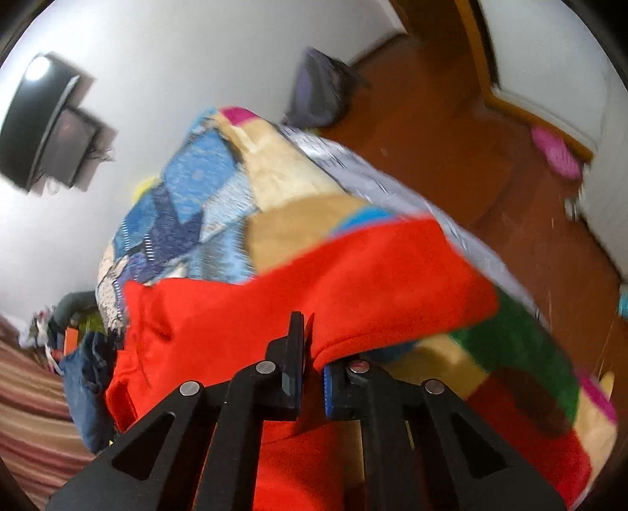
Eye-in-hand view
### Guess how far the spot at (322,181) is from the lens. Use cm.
37.8

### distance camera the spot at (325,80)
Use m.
0.965

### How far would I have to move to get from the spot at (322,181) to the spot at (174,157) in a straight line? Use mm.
469

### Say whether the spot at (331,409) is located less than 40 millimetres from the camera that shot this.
no

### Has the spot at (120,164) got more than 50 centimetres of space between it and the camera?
yes

